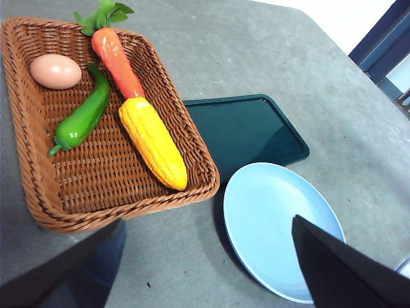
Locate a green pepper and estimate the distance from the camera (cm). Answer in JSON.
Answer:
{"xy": [79, 119], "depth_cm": 33.8}

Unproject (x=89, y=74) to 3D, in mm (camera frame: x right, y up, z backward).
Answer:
(-176, 117, -428)

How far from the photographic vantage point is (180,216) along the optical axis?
370mm

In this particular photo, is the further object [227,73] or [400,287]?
[227,73]

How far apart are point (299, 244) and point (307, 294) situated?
297 millimetres

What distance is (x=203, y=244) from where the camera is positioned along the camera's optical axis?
36.1cm

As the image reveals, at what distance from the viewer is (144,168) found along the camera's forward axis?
37.4cm

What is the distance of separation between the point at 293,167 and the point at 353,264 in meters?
0.459

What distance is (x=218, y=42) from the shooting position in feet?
2.235

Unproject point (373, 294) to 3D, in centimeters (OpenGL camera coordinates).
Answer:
(3.9, -3.3, -7.0)

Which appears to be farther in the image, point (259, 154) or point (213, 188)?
point (259, 154)

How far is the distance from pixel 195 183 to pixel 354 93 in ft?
2.240

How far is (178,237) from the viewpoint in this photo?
352 mm

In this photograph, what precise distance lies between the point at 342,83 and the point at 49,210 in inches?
33.12

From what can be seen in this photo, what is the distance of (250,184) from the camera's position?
0.441 m

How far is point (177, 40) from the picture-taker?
0.610 m

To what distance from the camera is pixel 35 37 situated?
381mm

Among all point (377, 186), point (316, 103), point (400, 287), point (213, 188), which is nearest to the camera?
point (400, 287)
